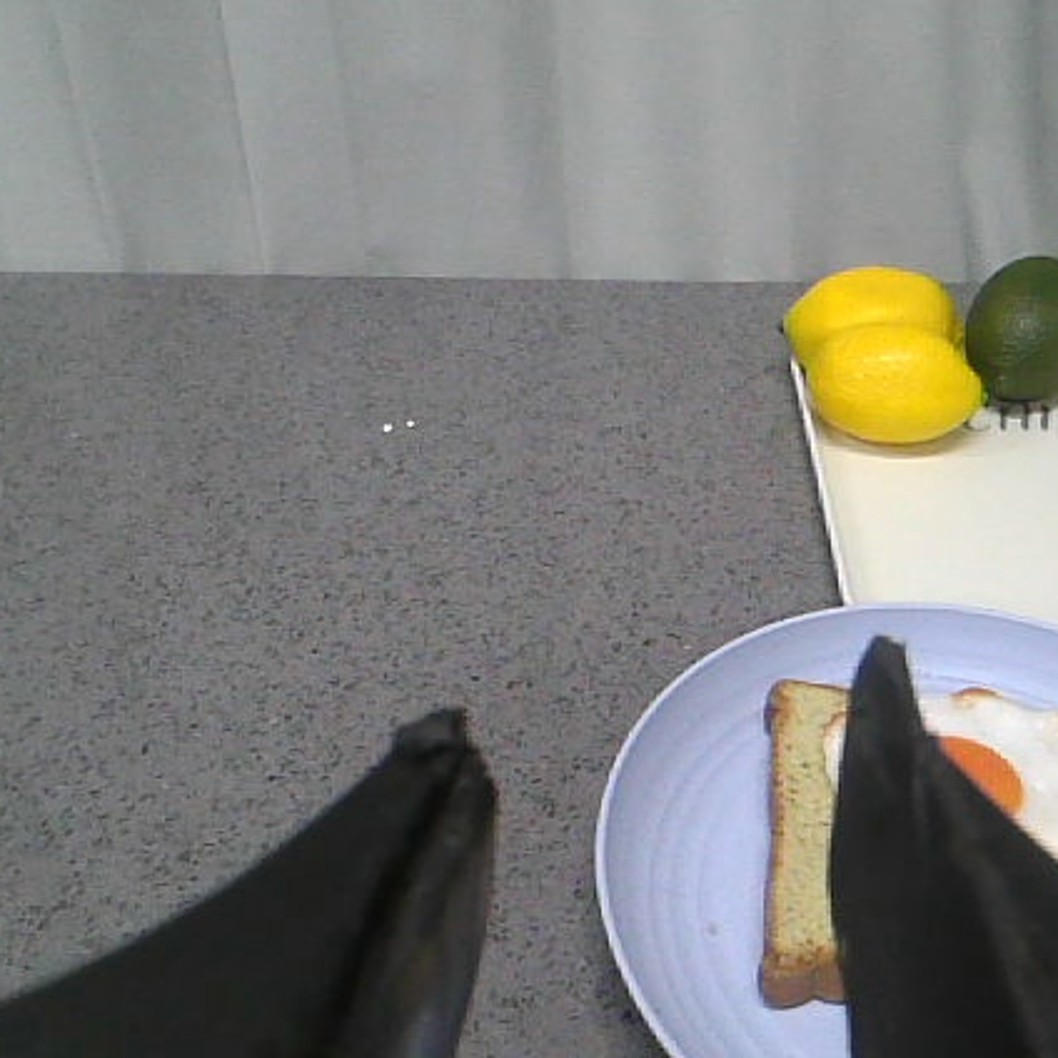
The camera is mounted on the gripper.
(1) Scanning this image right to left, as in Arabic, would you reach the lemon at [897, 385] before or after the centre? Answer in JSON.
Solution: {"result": "before"}
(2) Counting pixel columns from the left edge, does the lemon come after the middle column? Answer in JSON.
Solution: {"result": "yes"}
